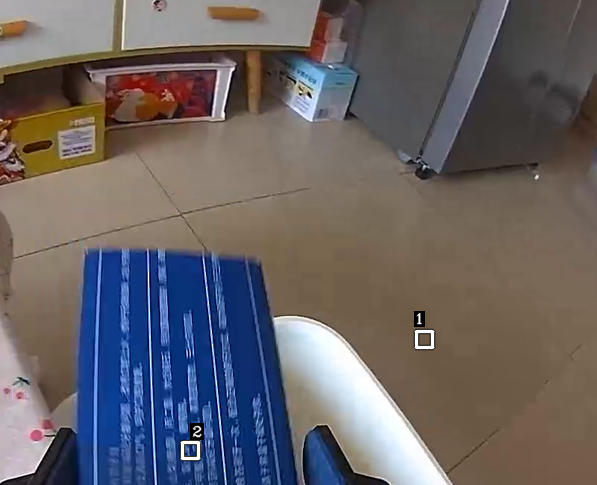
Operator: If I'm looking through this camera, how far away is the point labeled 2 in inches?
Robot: 3.7 inches
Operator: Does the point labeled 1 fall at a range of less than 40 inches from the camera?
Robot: Yes
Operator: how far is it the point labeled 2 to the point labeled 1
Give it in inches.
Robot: 27.2 inches
